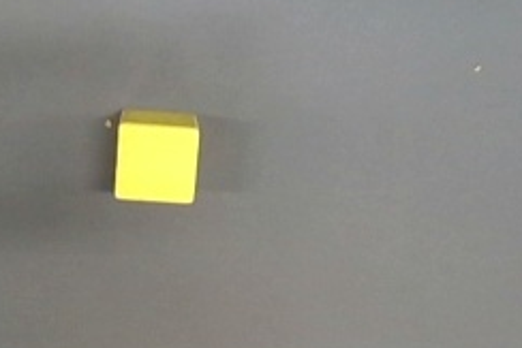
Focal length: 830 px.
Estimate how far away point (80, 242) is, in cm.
57.8
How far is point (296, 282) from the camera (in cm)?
58.4
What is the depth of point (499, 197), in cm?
56.5
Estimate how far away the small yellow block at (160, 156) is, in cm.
51.5
